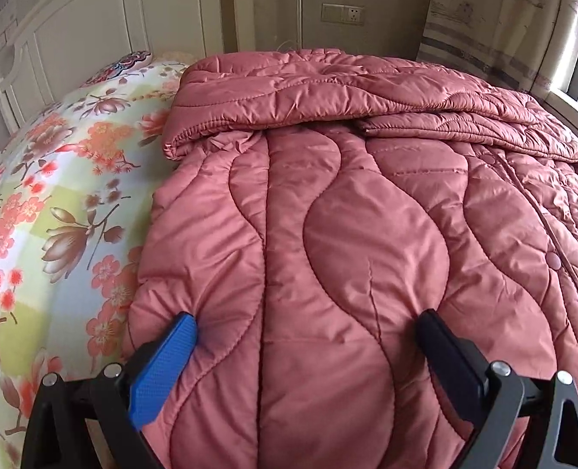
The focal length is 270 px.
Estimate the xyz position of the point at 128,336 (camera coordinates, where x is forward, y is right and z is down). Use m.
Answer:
(0.099, -0.075, 0.046)

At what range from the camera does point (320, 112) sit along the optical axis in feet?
0.567

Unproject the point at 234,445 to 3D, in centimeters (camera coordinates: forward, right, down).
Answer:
(7.2, -2.1, 7.6)

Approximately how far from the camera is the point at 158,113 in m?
0.278

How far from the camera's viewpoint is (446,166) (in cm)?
15.9

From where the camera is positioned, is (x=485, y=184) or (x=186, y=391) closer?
(x=186, y=391)

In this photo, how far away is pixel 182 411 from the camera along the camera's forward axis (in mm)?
80

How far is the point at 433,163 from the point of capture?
16.1cm

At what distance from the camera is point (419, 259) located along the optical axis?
0.115 metres

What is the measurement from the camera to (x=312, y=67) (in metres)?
0.224

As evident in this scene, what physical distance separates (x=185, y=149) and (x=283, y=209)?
0.092m

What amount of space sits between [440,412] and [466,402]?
2.3 cm

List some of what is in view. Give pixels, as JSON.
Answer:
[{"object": "snap placket", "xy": [554, 262]}, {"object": "headboard", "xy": [93, 12]}]

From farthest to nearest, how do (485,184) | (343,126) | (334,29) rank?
(334,29) → (343,126) → (485,184)

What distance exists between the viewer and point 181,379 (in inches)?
3.45

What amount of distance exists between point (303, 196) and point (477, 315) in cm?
10.8

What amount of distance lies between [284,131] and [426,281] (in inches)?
5.48

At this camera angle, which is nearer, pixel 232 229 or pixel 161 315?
pixel 161 315
